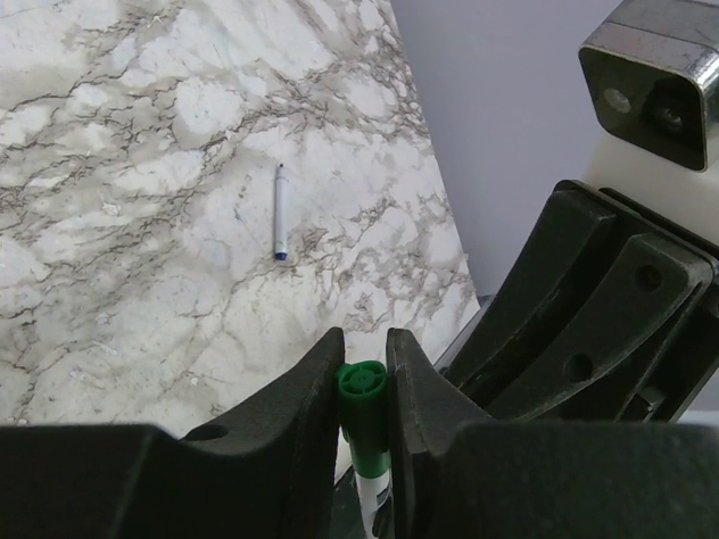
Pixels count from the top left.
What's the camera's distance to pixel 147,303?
around 0.324 meters
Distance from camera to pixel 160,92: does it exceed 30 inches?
no
